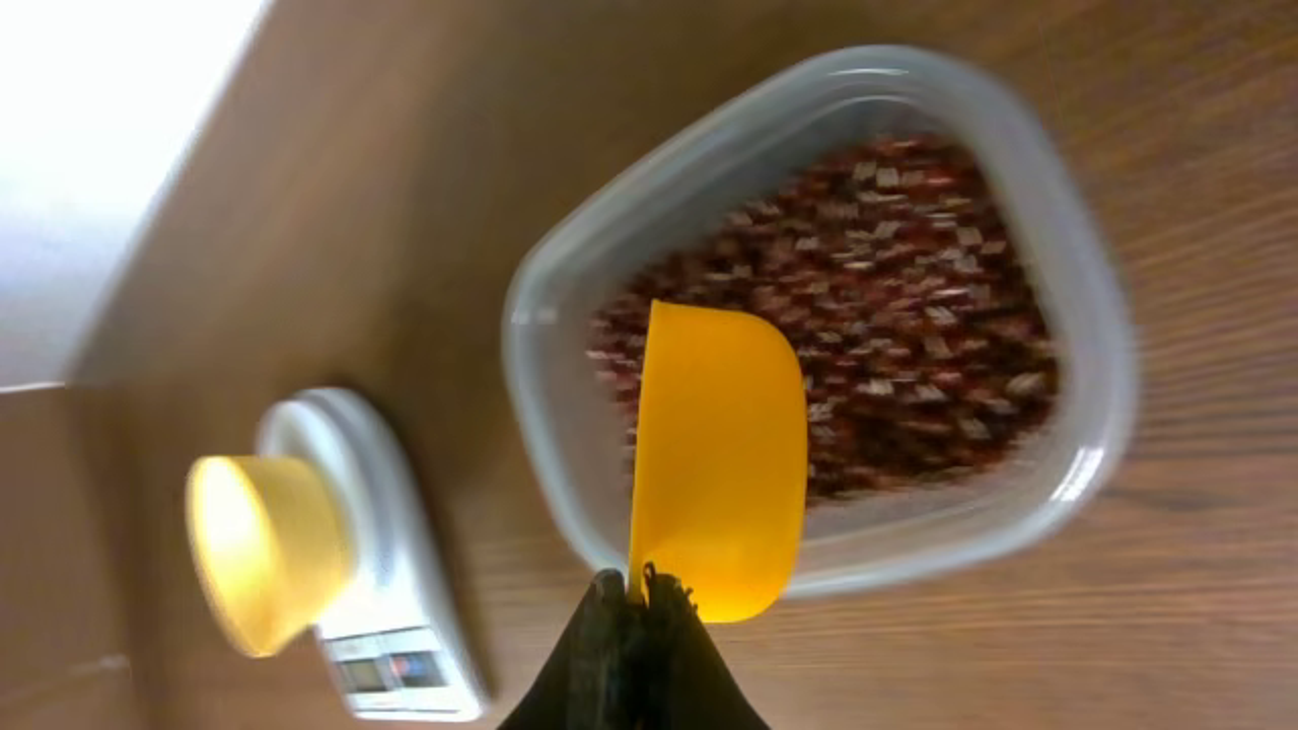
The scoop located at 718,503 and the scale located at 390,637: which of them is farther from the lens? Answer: Probably the scale.
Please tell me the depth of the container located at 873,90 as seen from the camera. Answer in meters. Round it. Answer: It's roughly 0.14 m from the lens.
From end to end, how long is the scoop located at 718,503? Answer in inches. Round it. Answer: About 2 in, I think.
